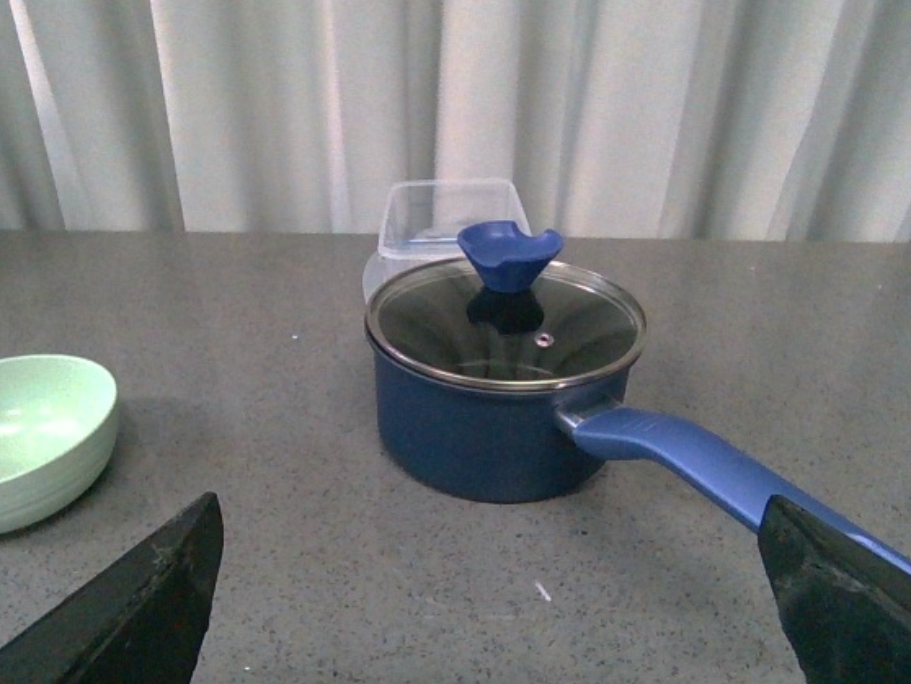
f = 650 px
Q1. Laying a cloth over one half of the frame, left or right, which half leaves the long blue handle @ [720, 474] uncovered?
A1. Left.

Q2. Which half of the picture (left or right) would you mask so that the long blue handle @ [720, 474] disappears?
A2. Right.

